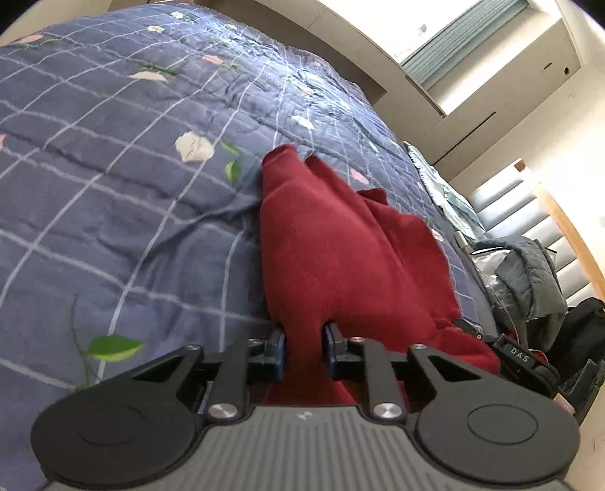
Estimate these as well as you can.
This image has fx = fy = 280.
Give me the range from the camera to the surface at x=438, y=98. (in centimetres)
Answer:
182.4 centimetres.
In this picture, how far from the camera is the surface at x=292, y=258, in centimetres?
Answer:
17.3 centimetres.
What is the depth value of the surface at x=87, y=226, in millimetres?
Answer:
137 millimetres.
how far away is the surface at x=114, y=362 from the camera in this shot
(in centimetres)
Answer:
11.2 centimetres.
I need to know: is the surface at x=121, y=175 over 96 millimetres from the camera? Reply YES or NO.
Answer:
YES.
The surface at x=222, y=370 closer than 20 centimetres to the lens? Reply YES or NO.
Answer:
YES.
